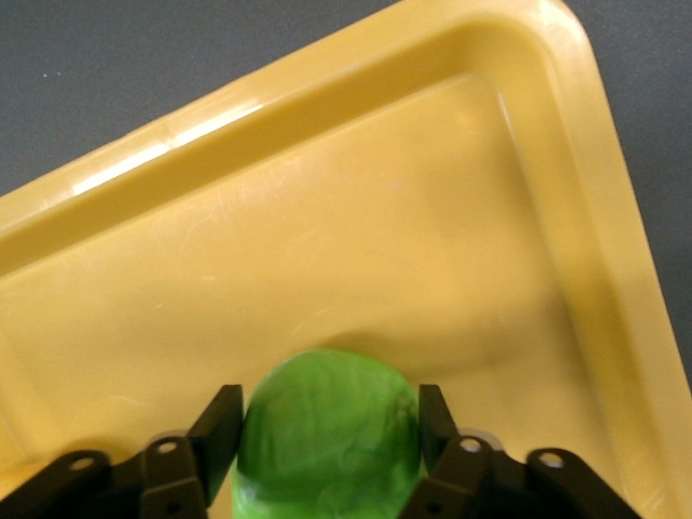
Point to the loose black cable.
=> Not in frame.
